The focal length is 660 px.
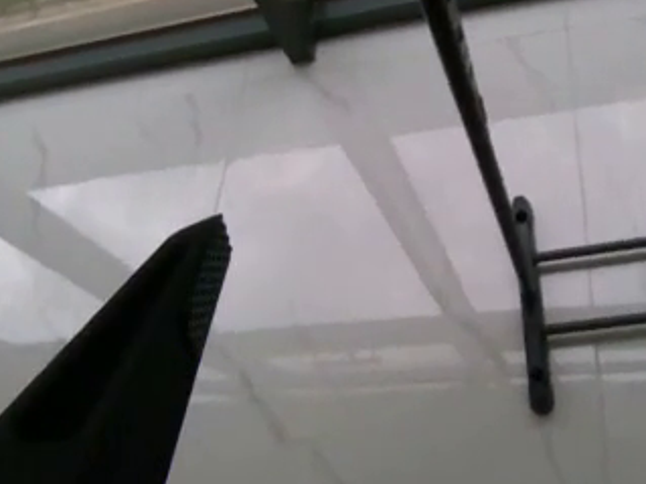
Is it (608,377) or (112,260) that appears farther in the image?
(112,260)

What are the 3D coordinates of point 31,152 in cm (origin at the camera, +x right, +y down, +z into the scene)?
(-78.4, -24.3, 195.7)

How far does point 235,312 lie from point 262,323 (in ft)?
0.228

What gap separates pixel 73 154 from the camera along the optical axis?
6.212ft

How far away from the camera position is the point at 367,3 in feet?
5.539

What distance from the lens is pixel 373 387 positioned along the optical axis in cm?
126.8

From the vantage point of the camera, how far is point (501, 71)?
152.6 cm

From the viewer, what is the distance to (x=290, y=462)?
1264 mm

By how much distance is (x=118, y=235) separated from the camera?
1701 millimetres

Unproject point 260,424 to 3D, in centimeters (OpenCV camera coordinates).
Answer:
(-11.8, 35.7, 132.3)

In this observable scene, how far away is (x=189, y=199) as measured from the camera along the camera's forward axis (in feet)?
5.481

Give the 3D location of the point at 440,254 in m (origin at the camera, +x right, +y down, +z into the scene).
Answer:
(0.245, 0.025, 1.351)

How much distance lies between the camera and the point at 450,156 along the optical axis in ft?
4.799

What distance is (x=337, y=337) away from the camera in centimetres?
134.9

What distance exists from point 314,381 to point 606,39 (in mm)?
1011

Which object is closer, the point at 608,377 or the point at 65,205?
the point at 608,377

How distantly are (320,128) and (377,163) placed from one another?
0.614 ft

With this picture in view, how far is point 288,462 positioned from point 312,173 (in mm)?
654

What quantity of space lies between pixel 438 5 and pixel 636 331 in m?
0.868

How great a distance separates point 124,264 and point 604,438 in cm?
113.6
